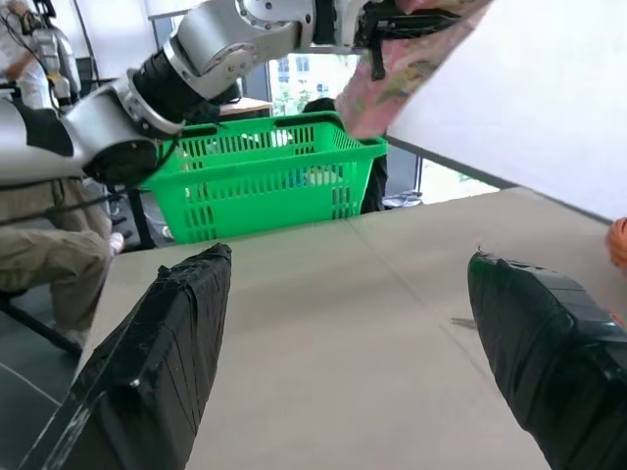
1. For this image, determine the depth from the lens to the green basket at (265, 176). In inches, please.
24.2
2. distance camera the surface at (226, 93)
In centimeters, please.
34.3
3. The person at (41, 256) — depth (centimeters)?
98.6
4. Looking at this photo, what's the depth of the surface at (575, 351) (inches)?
2.4
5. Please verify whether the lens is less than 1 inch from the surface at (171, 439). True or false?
false
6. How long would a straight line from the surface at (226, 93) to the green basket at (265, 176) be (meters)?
0.275
